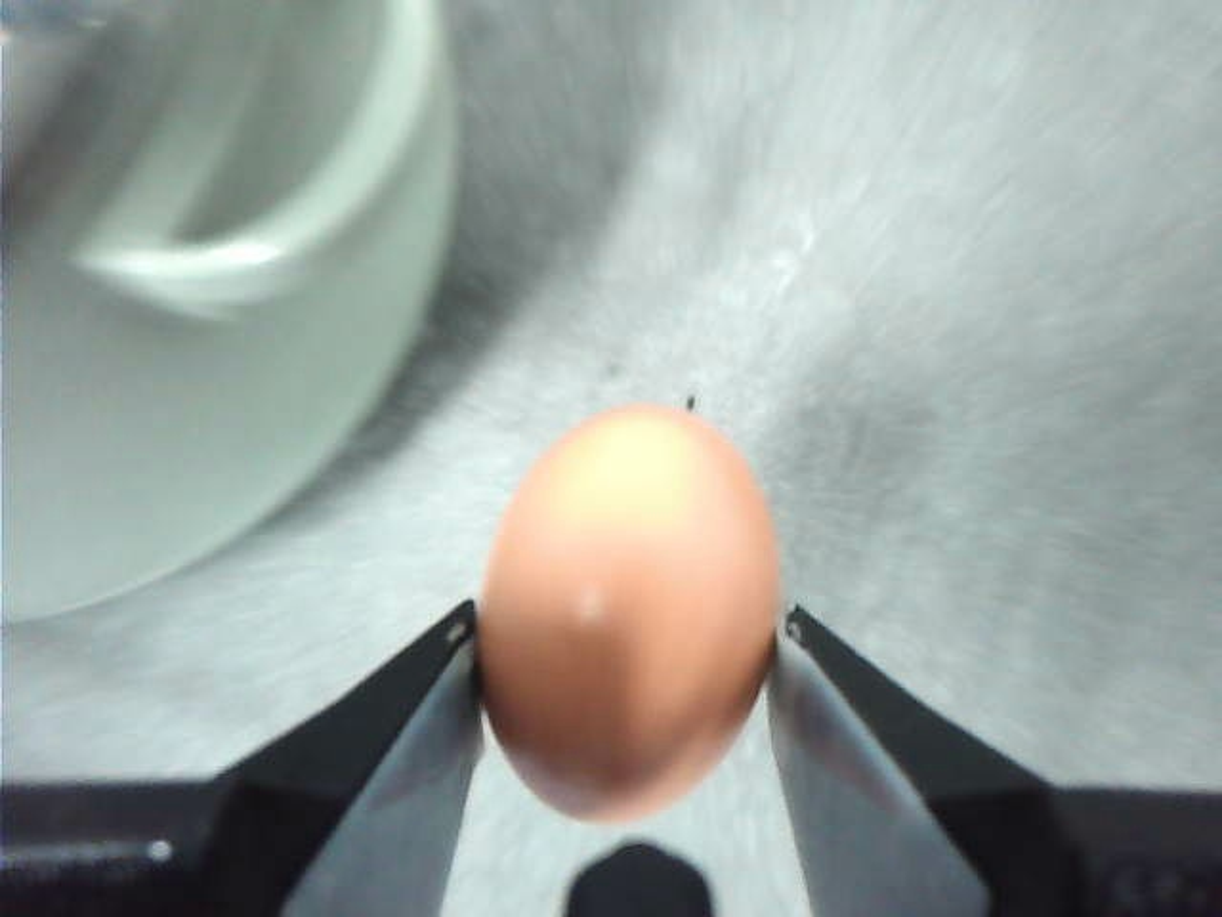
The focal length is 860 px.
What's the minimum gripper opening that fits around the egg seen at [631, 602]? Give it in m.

about 0.039m

